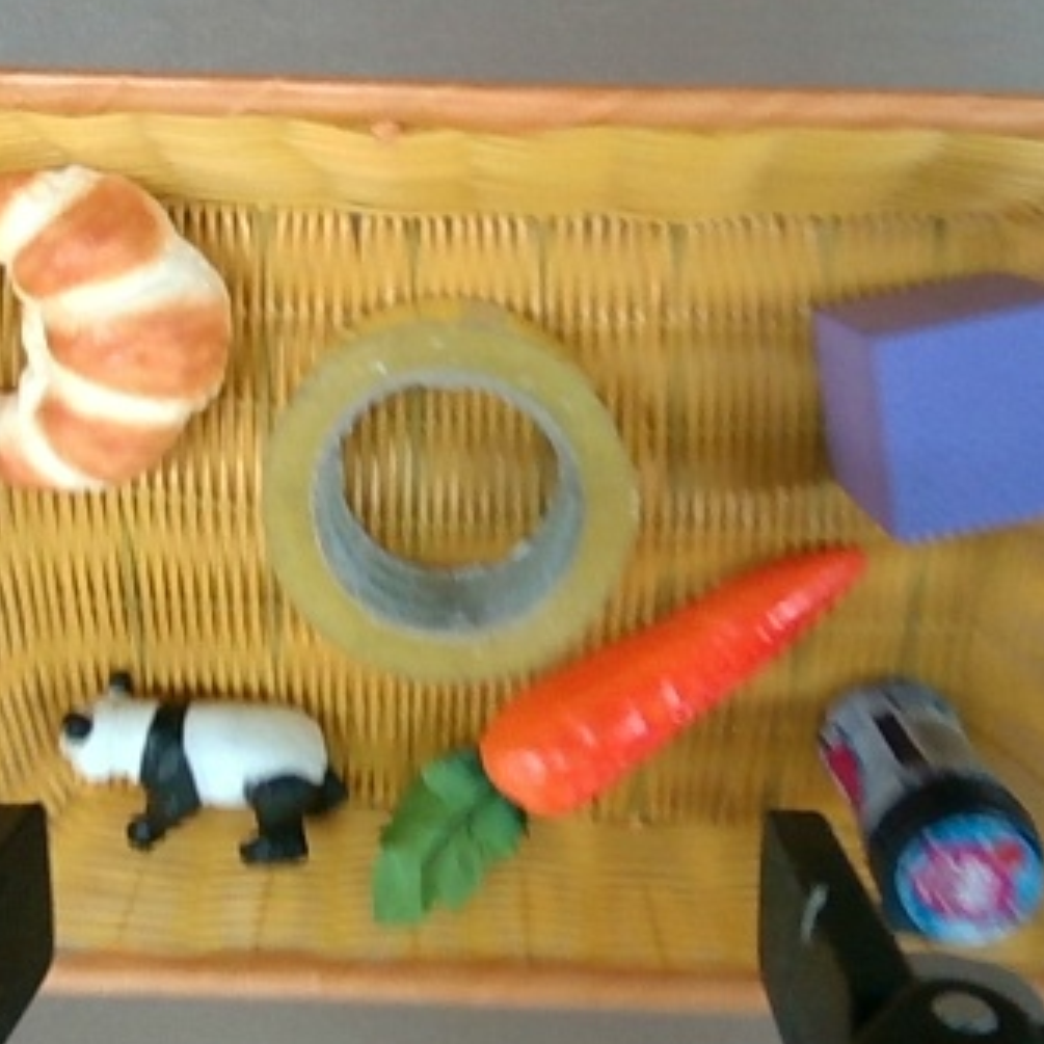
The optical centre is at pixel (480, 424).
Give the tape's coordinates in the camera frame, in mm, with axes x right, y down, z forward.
-2, 61, 376

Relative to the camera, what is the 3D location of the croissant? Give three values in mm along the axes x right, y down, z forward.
-103, -36, 345

